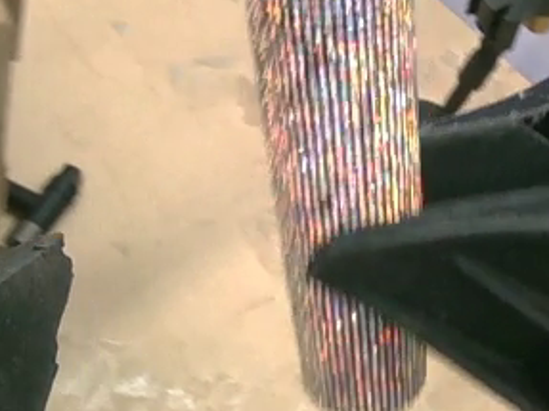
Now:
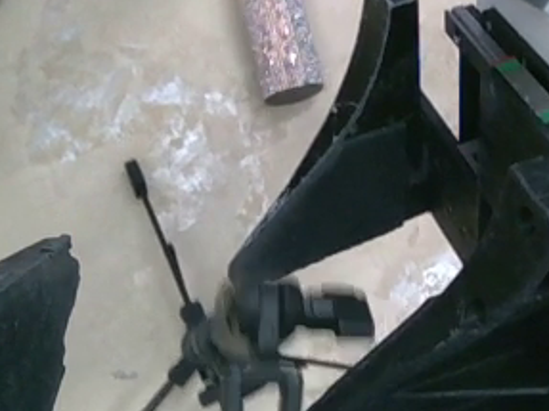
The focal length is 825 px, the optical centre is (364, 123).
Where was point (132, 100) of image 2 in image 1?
[105, 389]
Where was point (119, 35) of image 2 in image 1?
[102, 331]
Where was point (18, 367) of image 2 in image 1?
on the gripper
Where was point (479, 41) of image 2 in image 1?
moved
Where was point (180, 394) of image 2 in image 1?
out of view
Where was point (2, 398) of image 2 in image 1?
on the gripper
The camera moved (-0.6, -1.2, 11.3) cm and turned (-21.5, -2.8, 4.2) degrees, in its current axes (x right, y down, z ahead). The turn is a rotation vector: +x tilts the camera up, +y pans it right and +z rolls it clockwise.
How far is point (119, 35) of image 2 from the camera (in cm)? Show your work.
Same point in image 1: (102, 331)
Lens distortion: small
Corrected for the turn = (102, 331) rotated by (21.5, 2.8, -4.2) degrees = (156, 33)
Shift in x = 156 - 119 = 37 px
Pixels from centre = 156 - 364 = -208 px
Depth = (focal length × move right - pixels from centre × move ahead) / shift = (825 × (-0.6) - (-208) × 11.3) / 37 = (-495 - (-2350.4)) / 37 = 1855.4 / 37 = 50.1 cm
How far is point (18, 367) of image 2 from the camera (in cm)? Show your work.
Same point in image 1: it moves with the camera, so can't triangulate
Estimated depth ≈ 11.9 cm
